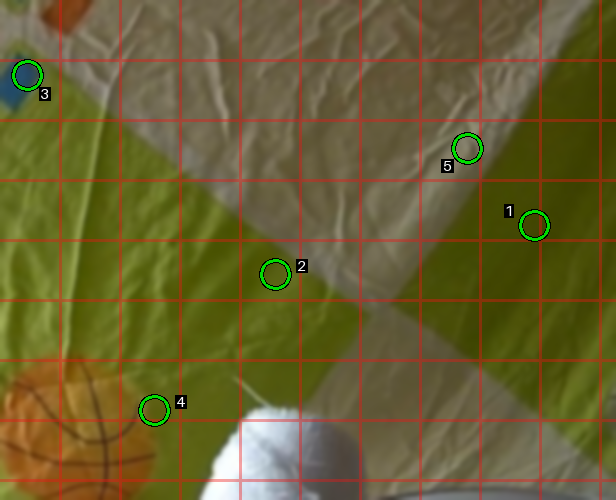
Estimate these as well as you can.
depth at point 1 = 40.9 cm
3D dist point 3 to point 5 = 33.5 cm
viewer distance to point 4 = 42.1 cm
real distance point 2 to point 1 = 19.3 cm
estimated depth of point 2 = 40.8 cm
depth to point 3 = 42.0 cm
